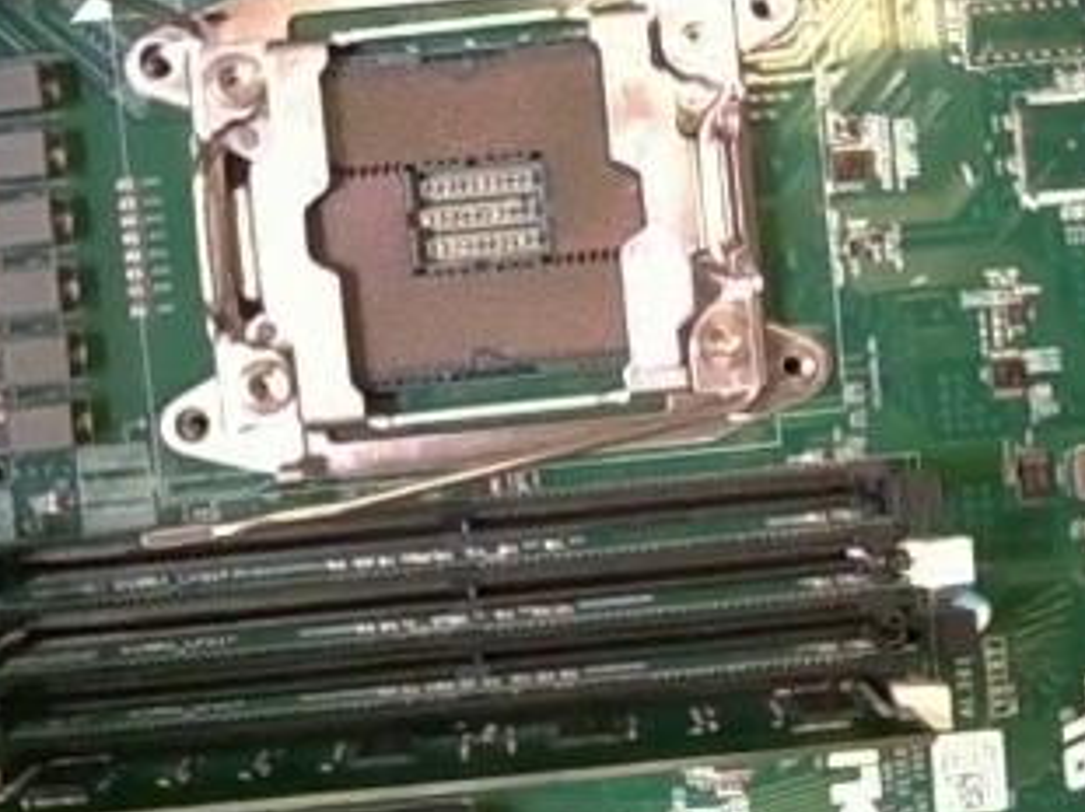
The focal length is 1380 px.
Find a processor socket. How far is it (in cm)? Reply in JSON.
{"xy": [474, 180], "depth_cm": 21.2}
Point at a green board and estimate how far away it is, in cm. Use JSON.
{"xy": [1051, 57], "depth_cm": 21.3}
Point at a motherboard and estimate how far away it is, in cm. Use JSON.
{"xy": [631, 243], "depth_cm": 20.9}
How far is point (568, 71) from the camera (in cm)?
21.1
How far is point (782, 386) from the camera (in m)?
0.214
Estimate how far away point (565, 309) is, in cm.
21.2
